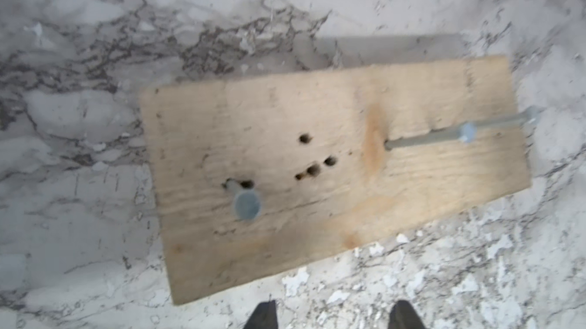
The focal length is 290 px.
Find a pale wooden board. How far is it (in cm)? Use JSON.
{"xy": [220, 128], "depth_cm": 12.0}
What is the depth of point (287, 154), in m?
0.13
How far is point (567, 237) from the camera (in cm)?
25.1
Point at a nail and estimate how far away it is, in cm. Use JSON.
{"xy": [247, 204], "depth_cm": 12.1}
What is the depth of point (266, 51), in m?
0.17
